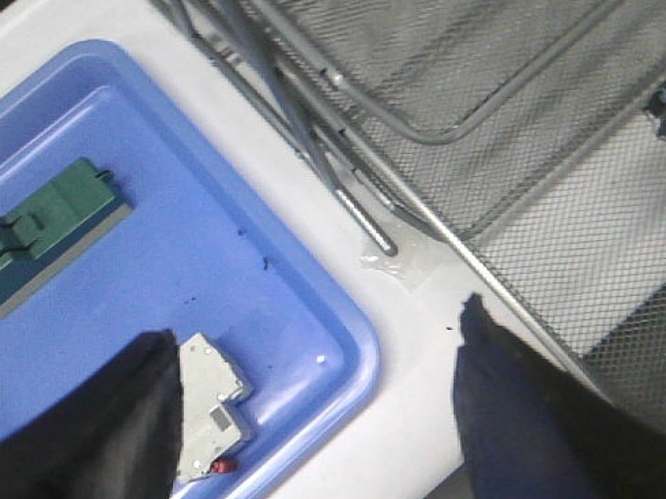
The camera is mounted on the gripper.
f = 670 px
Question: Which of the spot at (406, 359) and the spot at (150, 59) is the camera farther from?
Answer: The spot at (150, 59).

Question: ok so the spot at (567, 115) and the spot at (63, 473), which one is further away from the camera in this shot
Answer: The spot at (567, 115).

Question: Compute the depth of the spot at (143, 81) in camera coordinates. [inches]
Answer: 18.4 in.

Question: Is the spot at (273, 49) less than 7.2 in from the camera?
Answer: No.

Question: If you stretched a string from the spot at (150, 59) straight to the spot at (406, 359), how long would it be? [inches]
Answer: 11.7 in.

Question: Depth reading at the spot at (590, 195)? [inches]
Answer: 16.9 in.

